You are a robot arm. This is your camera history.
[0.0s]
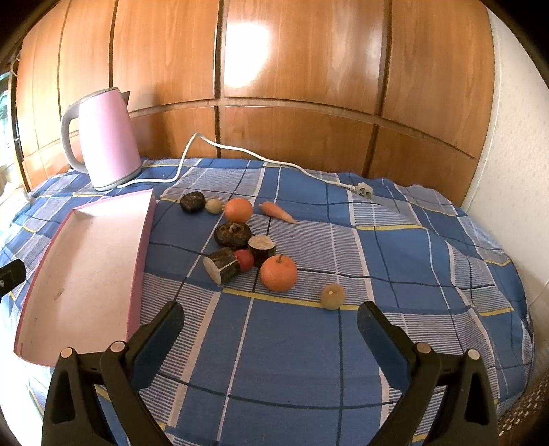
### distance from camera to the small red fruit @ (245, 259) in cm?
It's 22.6 centimetres away.

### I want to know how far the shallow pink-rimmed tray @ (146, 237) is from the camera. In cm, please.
The camera is 23.7 centimetres from the shallow pink-rimmed tray @ (146, 237).

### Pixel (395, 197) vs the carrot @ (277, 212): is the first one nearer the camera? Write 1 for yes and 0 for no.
0

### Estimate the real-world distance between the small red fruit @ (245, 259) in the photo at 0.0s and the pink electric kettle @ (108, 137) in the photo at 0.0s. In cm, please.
Roughly 41.5 centimetres.

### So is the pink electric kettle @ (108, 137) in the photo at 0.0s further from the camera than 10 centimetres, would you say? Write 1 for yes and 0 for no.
1

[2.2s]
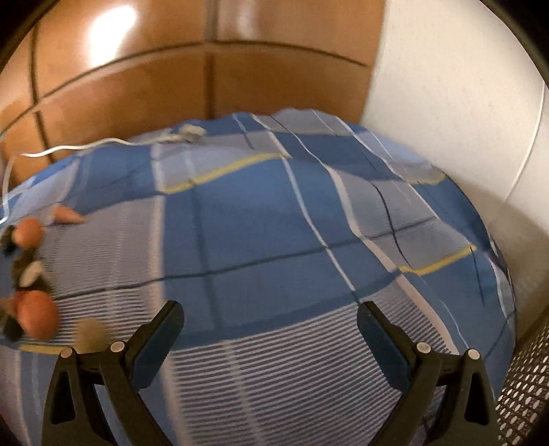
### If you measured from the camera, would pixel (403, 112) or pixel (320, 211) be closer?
Pixel (320, 211) is the nearer one.

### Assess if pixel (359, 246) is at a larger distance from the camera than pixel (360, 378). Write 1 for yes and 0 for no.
1

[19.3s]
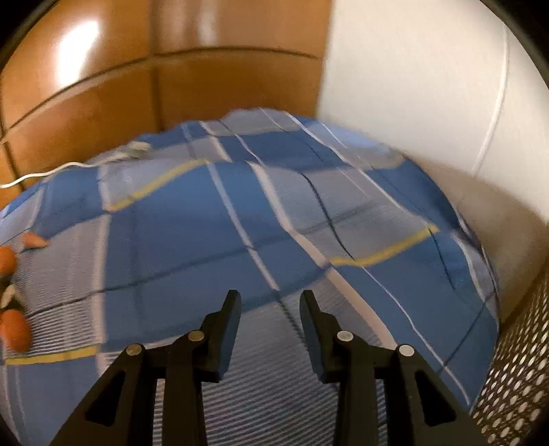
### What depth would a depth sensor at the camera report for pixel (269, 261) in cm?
Estimated at 15.6 centimetres.

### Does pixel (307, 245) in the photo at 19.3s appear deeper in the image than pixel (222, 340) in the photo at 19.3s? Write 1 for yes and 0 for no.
1

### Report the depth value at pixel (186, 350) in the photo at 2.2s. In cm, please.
It's 10.1 centimetres away.

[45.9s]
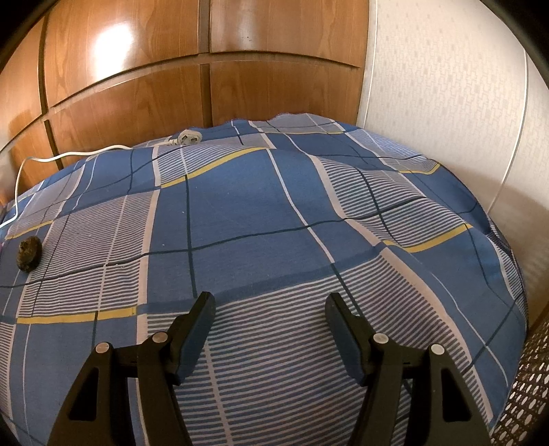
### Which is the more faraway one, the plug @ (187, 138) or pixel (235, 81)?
Pixel (235, 81).

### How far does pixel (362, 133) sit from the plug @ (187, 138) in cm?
Around 32.2 centimetres, point to point.

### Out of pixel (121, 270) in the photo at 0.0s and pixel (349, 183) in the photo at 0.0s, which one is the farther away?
Pixel (349, 183) in the photo at 0.0s is the farther one.

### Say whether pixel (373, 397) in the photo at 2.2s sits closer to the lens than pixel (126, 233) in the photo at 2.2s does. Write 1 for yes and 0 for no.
1

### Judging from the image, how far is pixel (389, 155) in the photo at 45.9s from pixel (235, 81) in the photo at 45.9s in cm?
~33.0 centimetres

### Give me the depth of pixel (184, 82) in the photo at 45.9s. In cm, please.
29.7 centimetres.

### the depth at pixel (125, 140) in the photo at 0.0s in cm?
Estimated at 35.5 centimetres.

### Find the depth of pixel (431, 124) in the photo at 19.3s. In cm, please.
24.0 centimetres.

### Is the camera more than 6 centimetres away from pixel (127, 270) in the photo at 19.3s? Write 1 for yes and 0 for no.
1

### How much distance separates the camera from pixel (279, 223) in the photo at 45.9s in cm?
17.0 centimetres, roughly.

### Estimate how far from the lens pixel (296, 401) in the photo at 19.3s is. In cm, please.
Depth: 9.0 centimetres.

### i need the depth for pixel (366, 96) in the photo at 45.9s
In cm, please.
Somewhere near 41.1 centimetres.

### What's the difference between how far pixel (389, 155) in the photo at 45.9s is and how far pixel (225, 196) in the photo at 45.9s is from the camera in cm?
Roughly 11.9 centimetres.

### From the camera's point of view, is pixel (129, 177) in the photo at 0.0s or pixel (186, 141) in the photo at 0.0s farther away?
Farther: pixel (186, 141) in the photo at 0.0s

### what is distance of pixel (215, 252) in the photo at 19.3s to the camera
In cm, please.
The camera is 15.8 centimetres from pixel (215, 252) in the photo at 19.3s.

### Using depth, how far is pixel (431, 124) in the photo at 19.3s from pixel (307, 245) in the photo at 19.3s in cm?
My estimate is 32.7 centimetres.

